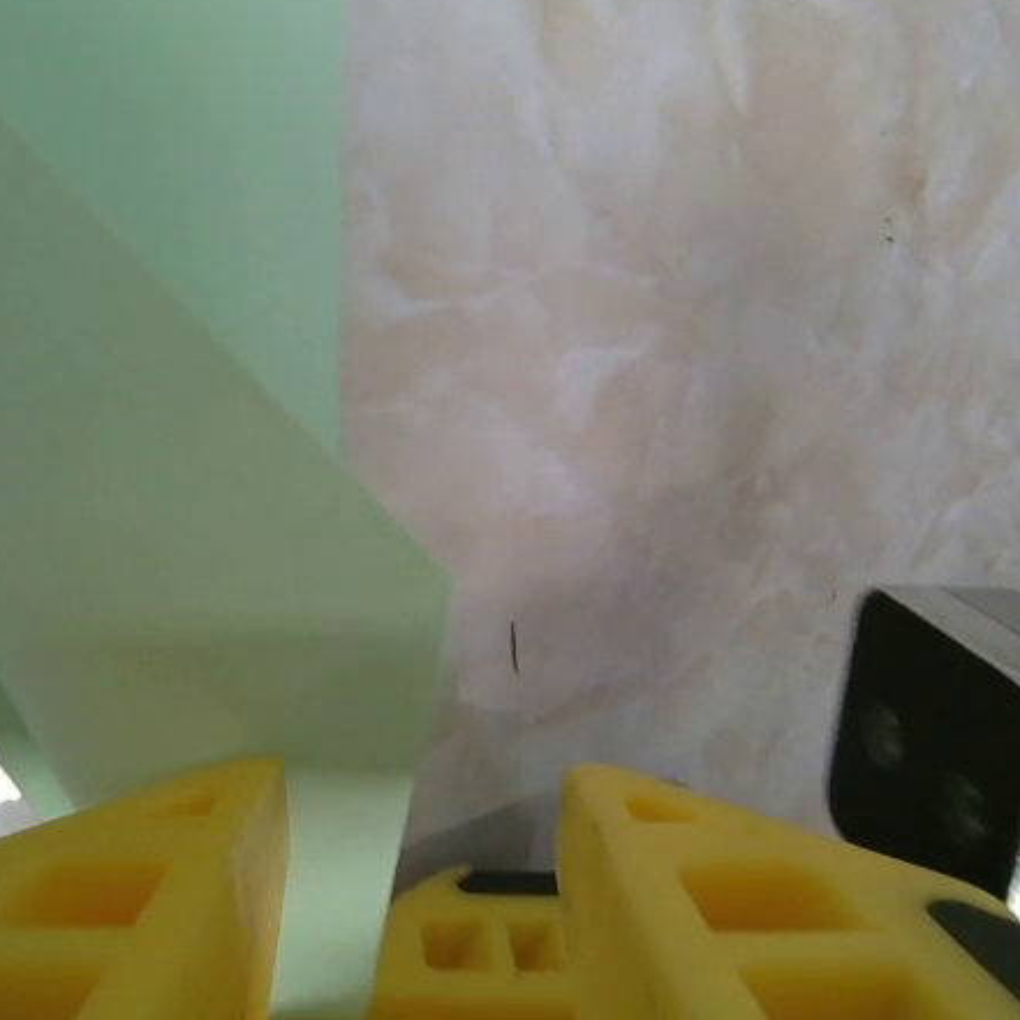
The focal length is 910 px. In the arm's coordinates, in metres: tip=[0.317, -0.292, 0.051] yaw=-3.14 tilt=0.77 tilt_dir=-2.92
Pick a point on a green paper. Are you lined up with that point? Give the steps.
Green paper: pixel (158, 47)
Where the gripper would land, going straight down: (375, 770)
Error right in the picture ≈ -0.005 m
Error up in the picture ≈ 0.075 m
Picture right, in the arm's axes = (cos(yaw), sin(yaw)) = (cos(-3.14), sin(-3.14)) = (-1.000, -0.002)
Picture up, in the arm's axes = (-sin(yaw), cos(yaw)) = (0.002, -1.000)
Move = error right · picture right + error up · picture up = -0.005 · (-1.000, -0.002) + 0.075 · (0.002, -1.000) = (0.005, -0.075) m
New position = tip + move = (0.317, -0.292) + (0.005, -0.075) = (0.322, -0.367) m
Distance to move = √(0.005² + (-0.075)²) = 0.075 m
Lined up (within 0.02 m)? 0.075 ≥ 0.02, so no
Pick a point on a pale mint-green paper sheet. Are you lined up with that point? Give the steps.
Pale mint-green paper sheet: pixel (183, 590)
Where the gripper would land, going straight down: (375, 770)
Error right in the picture ≈ -0.018 m
Error up in the picture ≈ 0.025 m
Picture right, in the arm's axes = (cos(yaw), sin(yaw)) = (cos(-3.14), sin(-3.14)) = (-1.000, -0.002)
Picture up, in the arm's axes = (-sin(yaw), cos(yaw)) = (0.002, -1.000)
Move = error right · picture right + error up · picture up = -0.018 · (-1.000, -0.002) + 0.025 · (0.002, -1.000) = (0.018, -0.025) m
New position = tip + move = (0.317, -0.292) + (0.018, -0.025) = (0.335, -0.317) m
Distance to move = √(0.018² + (-0.025)²) = 0.031 m
Lined up (within 0.02 m)? 0.031 ≥ 0.02, so no
